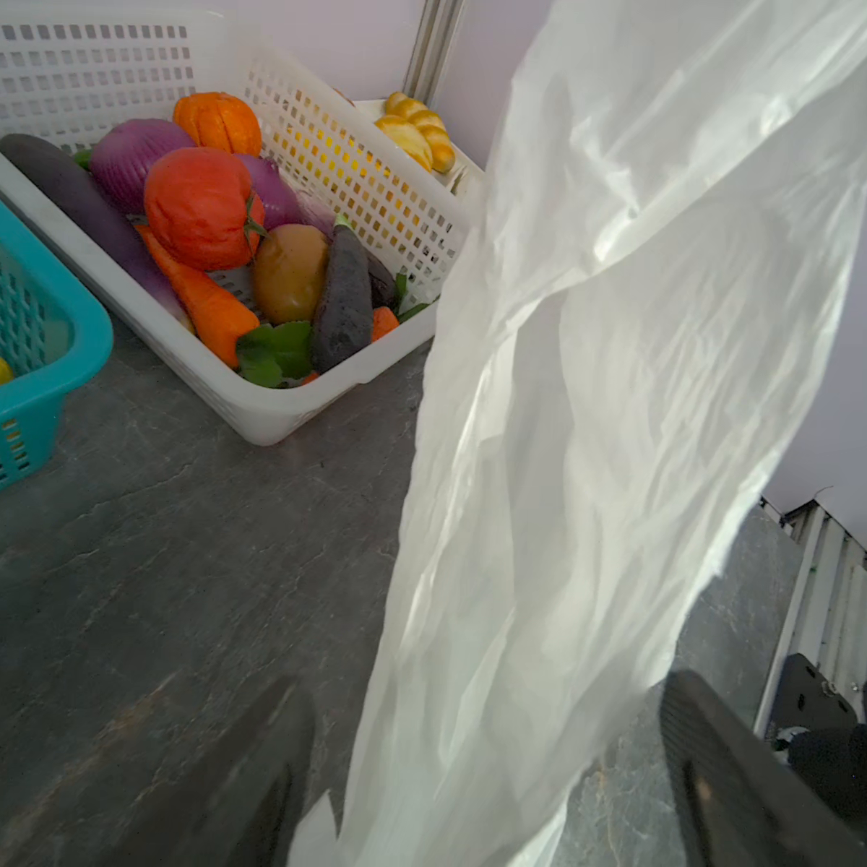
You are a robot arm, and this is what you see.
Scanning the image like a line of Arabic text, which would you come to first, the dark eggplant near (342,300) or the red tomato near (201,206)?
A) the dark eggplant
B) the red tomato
A
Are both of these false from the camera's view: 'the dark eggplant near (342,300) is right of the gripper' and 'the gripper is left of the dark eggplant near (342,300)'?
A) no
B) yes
B
